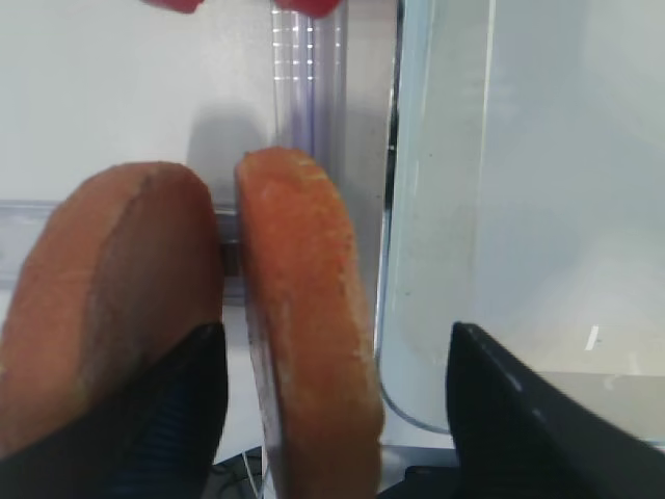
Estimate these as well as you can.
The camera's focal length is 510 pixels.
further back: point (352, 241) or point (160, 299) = point (160, 299)
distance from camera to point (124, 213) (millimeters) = 101
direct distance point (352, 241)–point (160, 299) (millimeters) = 51
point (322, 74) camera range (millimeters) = 152
